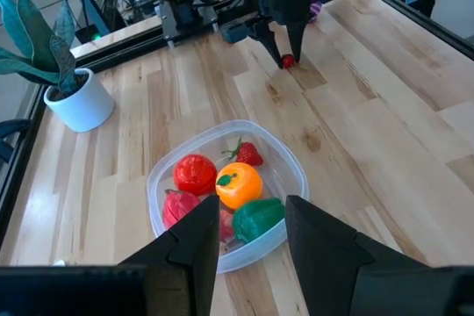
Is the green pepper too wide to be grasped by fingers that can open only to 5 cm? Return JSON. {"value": false}
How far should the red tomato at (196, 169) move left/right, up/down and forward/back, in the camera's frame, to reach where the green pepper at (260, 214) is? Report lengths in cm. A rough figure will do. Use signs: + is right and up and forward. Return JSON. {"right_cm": 7, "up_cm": -4, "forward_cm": -6}
